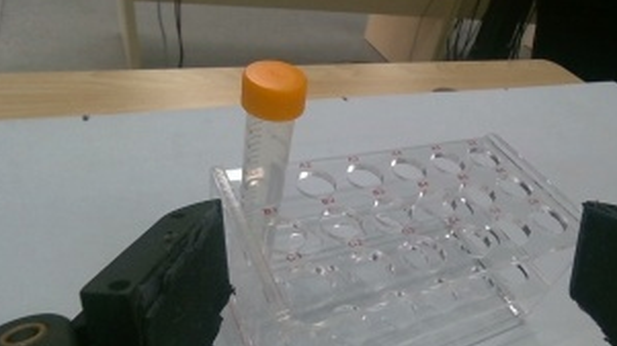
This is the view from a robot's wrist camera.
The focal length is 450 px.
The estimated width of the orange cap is 1.9 centimetres.
